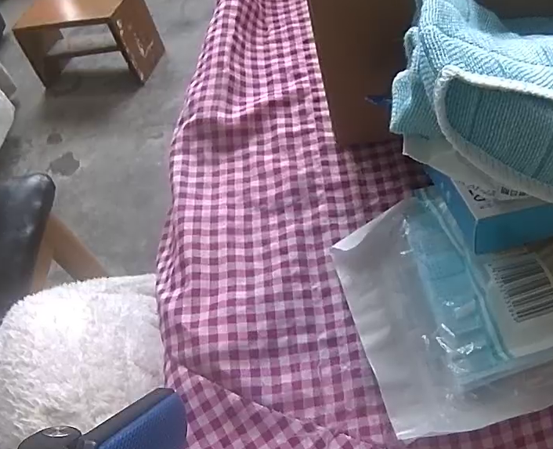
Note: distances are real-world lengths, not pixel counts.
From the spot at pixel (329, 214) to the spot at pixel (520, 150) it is 5.4 inches.
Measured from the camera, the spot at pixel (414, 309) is 10.1 inches away.
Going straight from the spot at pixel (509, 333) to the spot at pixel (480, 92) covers 3.8 inches.
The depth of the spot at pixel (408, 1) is 9.5 inches.
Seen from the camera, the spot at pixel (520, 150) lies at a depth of 6.8 inches.
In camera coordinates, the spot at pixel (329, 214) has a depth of 11.8 inches.
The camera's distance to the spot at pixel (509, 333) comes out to 8.3 inches.
